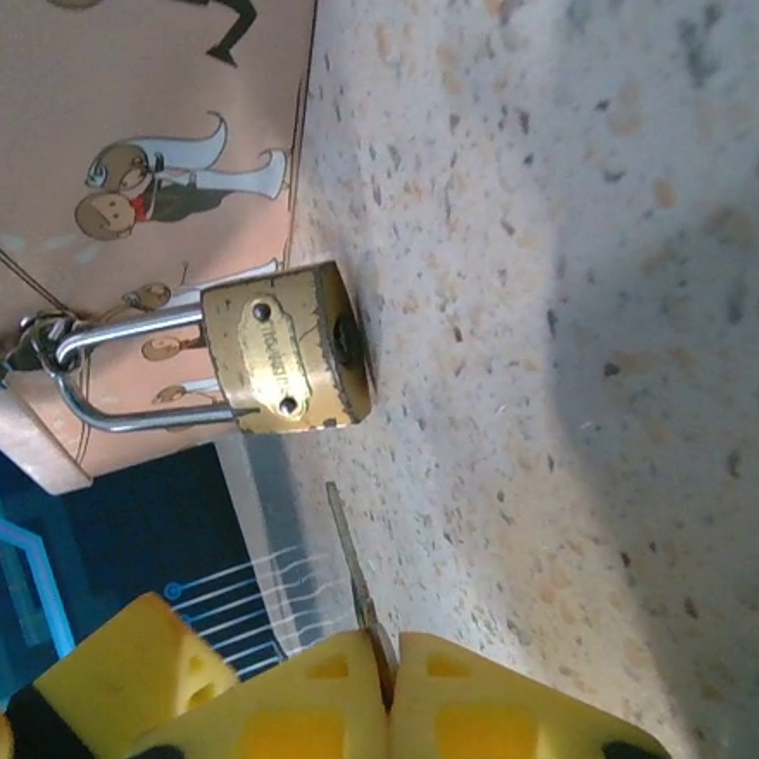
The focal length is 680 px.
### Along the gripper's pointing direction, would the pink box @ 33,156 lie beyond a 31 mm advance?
Yes.

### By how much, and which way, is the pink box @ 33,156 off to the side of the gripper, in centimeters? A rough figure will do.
6 cm left, roughly.

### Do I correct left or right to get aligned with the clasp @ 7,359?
The answer is left.

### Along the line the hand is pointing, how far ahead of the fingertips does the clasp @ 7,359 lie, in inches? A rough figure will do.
Something like 3 in.

